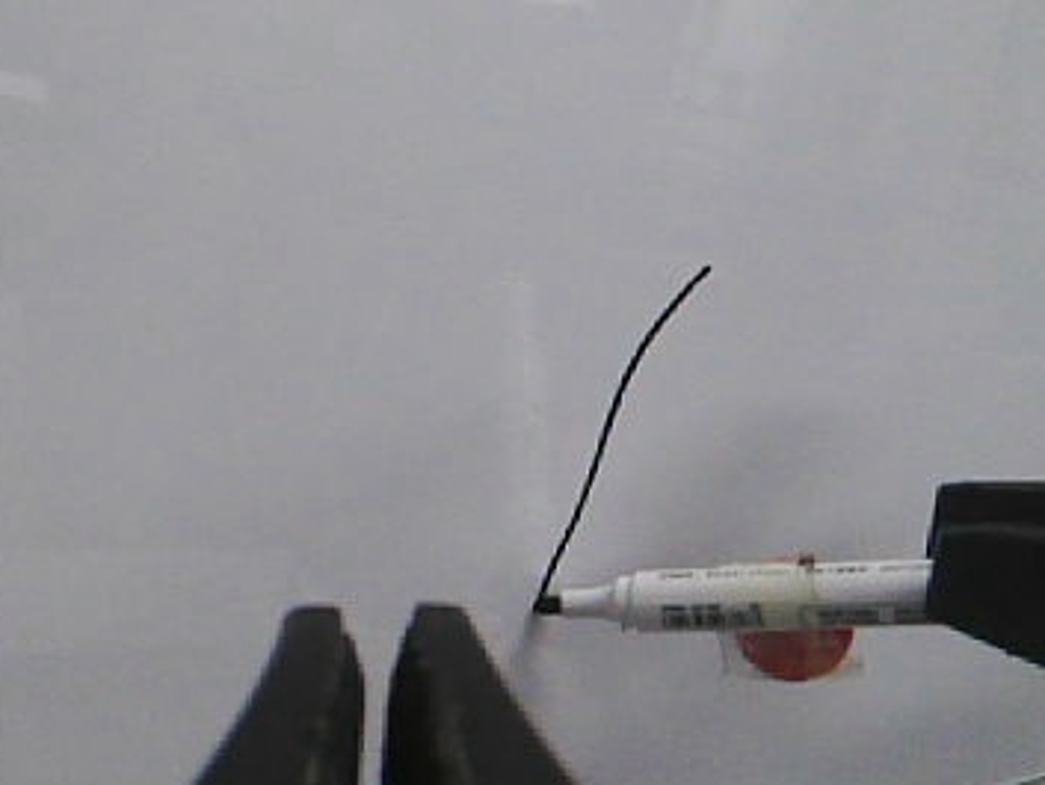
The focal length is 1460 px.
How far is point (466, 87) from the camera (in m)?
0.305
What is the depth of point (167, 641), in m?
0.305
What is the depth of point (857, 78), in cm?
38.0
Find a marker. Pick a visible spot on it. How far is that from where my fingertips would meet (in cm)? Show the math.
Where the fingertips would meet: at (378, 711), depth ≈ 11.6 cm
Marker: at (741, 593), depth ≈ 34.1 cm
Ahead = object depth - fingertip depth = 34.1 - 11.6 = 22.5 cm
Right of the fingertips ≈ 8.4 cm
Down from the fingertips ≈ 3.6 cm
Straight-line distance = √(ahead² + right² + down²) = √(22.5² + 8.4² + 3.6²) = 24.3 cm
